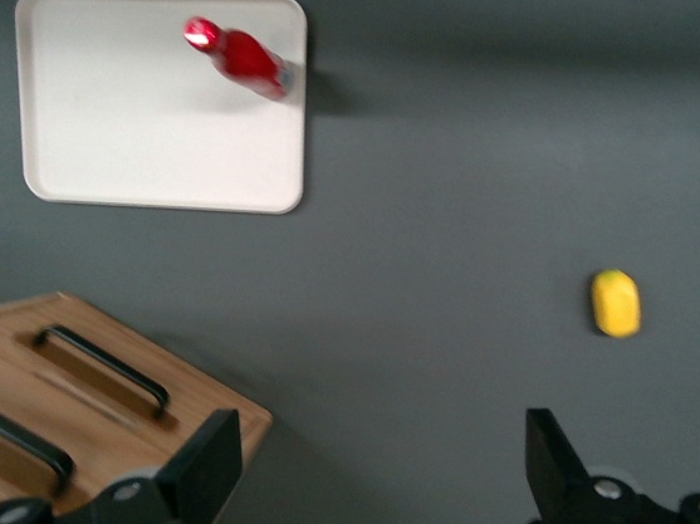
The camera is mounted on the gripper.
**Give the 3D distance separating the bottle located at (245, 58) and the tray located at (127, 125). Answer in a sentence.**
I get 25.5 centimeters.

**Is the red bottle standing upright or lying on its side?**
The red bottle appears to be standing upright.

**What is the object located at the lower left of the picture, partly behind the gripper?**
A wooden cabinet with black handles

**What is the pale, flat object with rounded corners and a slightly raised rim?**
It is a tray.

